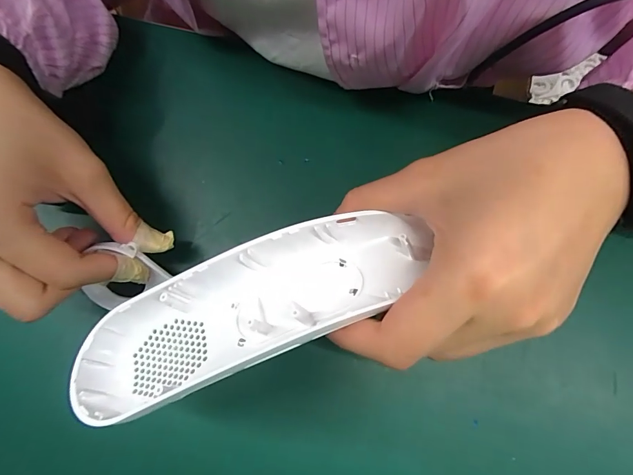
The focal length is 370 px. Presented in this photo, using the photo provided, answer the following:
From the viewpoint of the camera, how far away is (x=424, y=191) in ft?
0.494

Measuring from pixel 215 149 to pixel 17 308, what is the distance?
161 mm

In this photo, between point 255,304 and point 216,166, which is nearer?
point 255,304

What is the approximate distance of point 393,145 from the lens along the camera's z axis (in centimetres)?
28.6

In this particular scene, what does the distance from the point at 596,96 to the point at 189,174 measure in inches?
9.79

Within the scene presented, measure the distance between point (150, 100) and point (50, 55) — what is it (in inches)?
2.56

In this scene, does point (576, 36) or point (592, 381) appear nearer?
point (576, 36)

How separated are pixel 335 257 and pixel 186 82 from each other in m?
0.213

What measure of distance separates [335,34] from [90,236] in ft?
0.606

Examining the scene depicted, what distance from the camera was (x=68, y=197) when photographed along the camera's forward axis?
7.79 inches

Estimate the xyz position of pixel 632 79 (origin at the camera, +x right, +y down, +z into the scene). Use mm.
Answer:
(143, -71, 157)

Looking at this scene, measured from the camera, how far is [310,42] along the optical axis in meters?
0.235

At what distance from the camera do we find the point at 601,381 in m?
0.207

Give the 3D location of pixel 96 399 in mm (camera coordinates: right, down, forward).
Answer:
(-92, 69, 164)

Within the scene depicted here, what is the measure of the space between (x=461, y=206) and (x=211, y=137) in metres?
0.219

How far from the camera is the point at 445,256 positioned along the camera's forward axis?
0.125 meters

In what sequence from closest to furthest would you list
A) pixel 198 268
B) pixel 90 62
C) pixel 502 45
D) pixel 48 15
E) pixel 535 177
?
1. pixel 535 177
2. pixel 198 268
3. pixel 502 45
4. pixel 48 15
5. pixel 90 62

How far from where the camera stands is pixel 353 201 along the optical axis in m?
0.168

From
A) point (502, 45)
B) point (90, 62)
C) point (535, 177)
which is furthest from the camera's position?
point (90, 62)

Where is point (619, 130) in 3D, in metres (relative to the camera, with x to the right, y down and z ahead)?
(0.116, -0.041, 0.133)

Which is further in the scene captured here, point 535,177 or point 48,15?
point 48,15

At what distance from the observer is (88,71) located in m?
0.269

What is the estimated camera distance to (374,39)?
0.189m
